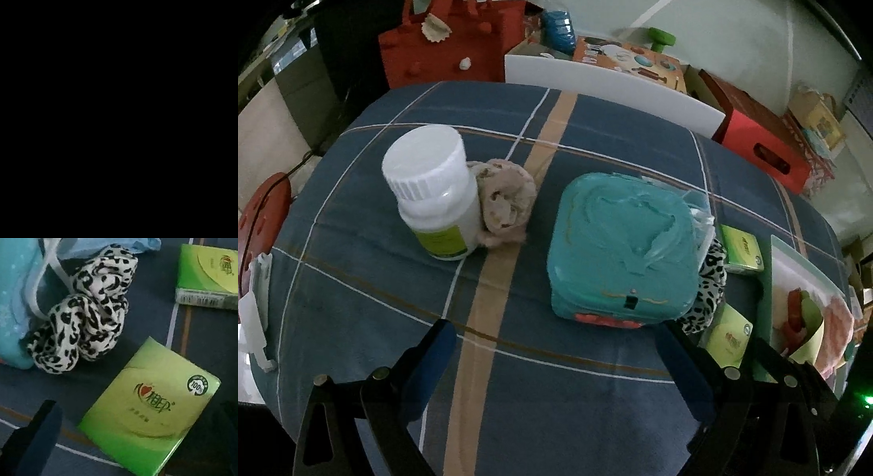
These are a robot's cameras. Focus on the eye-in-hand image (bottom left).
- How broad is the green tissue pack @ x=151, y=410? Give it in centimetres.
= 5
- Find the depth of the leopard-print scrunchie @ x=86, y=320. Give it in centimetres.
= 12
